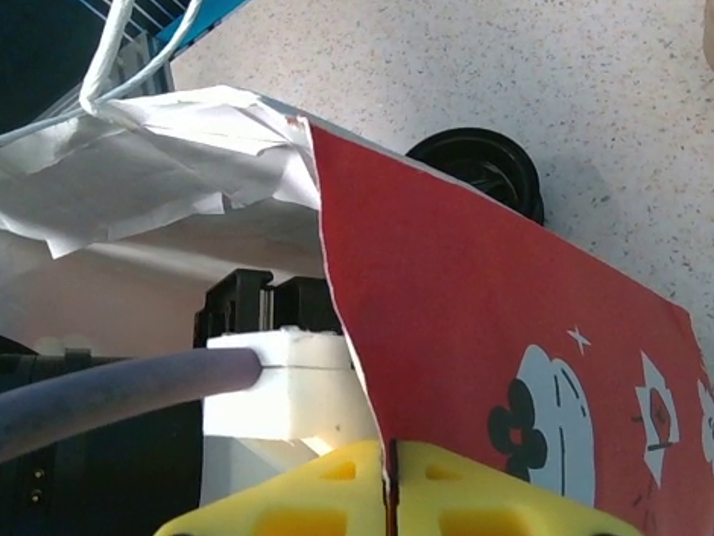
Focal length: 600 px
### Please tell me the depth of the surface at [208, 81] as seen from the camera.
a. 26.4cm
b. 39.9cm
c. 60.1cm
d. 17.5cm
c.

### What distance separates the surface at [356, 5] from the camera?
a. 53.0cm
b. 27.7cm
a.

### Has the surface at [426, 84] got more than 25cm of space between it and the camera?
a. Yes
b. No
a.

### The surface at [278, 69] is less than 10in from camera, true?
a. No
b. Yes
a.

